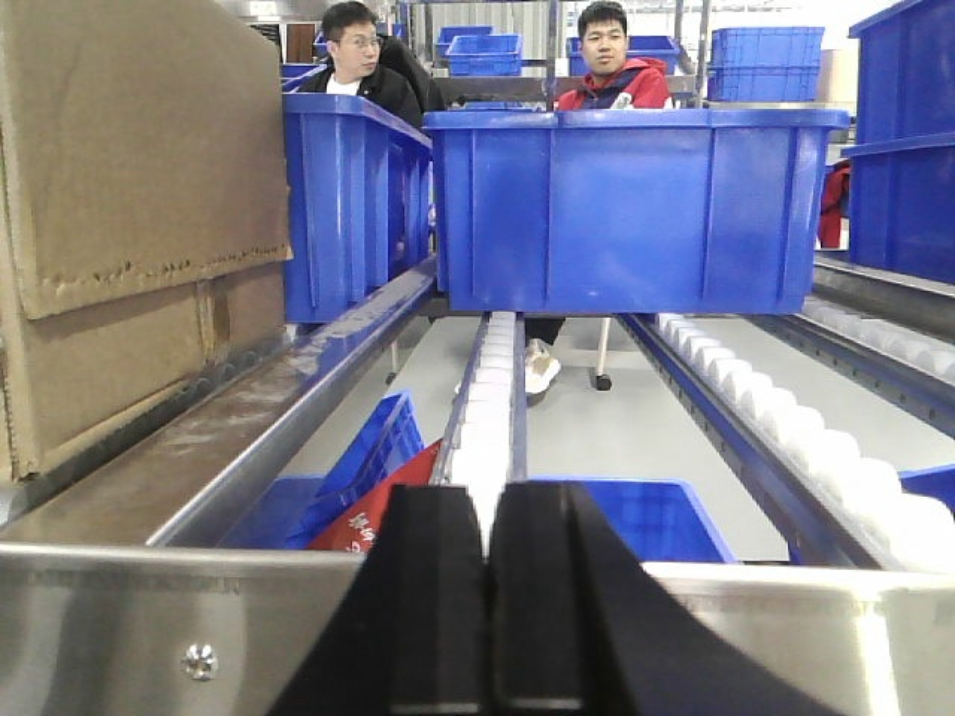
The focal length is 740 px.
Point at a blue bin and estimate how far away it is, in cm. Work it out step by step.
Position in the image: (648, 209)
Edges: (438, 213), (819, 210)
Size in the image = sqrt((819 - 438)**2 + (213 - 210)**2) = 381 px
Real size ~ 32.7 cm
Distance from the camera = focal length * real size / size in the image = 740 * 32.7 / 381 = 63.5 cm
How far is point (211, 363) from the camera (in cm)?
42.0
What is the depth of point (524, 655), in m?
0.079
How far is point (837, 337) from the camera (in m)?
0.584
